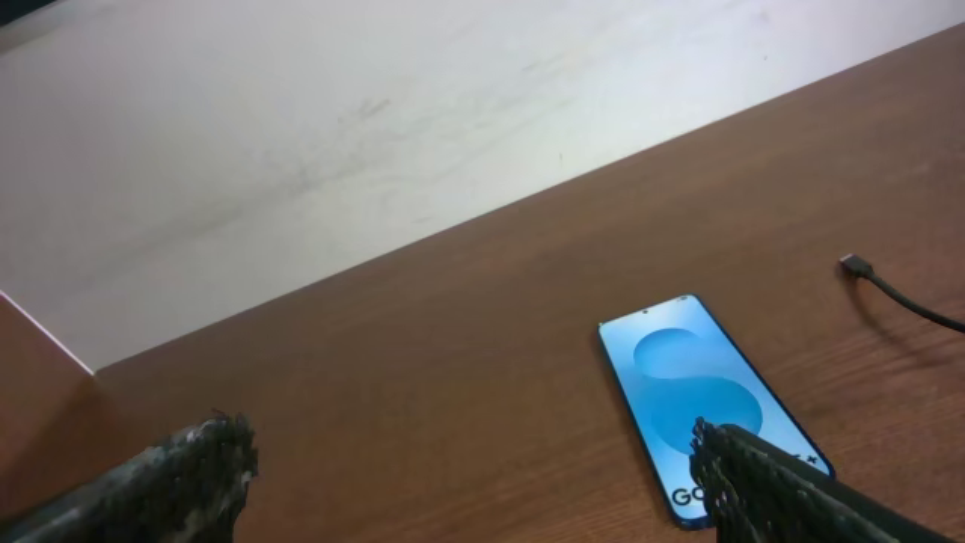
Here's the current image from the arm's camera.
The z-distance from the camera to the phone seen at (700, 397) is 28.2 centimeters.
With the gripper as reference, the phone seen at (700, 397) sits to the right.
